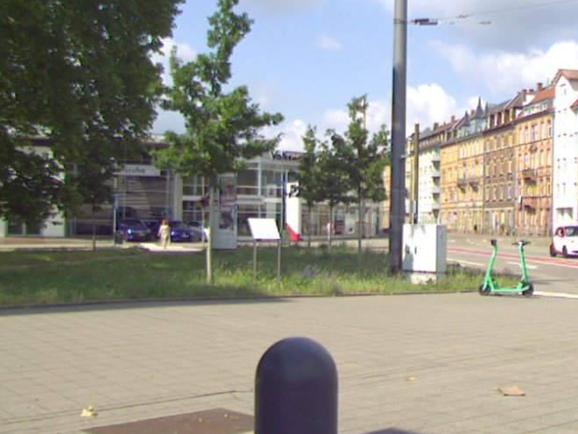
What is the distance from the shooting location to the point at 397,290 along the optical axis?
1778 centimetres

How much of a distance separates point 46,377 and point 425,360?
4.07 metres

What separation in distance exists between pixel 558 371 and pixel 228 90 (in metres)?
10.7

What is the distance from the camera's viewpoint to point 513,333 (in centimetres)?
1187

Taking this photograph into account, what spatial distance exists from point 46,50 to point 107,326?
1989 cm

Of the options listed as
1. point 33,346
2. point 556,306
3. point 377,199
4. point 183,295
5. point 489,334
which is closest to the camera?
point 33,346

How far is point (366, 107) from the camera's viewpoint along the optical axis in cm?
2951

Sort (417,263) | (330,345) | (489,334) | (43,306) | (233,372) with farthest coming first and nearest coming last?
(417,263), (43,306), (489,334), (330,345), (233,372)

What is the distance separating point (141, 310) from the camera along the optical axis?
13.1m

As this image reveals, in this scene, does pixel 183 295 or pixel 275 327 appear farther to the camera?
pixel 183 295

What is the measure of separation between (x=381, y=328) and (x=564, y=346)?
8.20 feet

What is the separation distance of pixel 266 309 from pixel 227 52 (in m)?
6.76

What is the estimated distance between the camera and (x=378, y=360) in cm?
953

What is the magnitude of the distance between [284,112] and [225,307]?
5761mm

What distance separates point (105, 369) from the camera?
8.67m

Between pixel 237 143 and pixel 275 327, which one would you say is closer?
pixel 275 327

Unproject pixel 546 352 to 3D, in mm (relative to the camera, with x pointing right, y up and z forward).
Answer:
(3167, -1603, 10432)

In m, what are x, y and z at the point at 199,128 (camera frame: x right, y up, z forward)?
(-1.81, 1.76, 18.19)

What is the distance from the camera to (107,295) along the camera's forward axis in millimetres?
14237

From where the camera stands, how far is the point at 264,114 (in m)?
18.2

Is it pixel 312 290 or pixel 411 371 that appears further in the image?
pixel 312 290

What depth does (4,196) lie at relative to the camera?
1572 inches

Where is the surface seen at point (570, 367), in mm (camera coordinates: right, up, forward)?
(3020, -1550, 9077)
